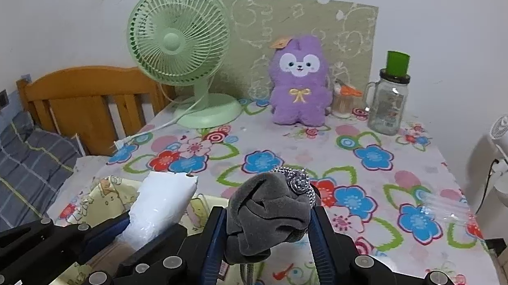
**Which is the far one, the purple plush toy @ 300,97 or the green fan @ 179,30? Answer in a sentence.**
When the purple plush toy @ 300,97 and the green fan @ 179,30 are compared by camera distance, the farther is the purple plush toy.

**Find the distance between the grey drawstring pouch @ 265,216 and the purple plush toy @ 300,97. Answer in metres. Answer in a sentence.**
The grey drawstring pouch @ 265,216 and the purple plush toy @ 300,97 are 0.465 metres apart.

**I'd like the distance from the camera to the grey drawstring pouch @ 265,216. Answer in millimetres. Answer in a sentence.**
From where the picture was taken, the grey drawstring pouch @ 265,216 is about 103 millimetres away.

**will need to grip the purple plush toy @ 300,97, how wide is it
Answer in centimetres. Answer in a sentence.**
To grasp the purple plush toy @ 300,97, the gripper must open about 11.9 centimetres.

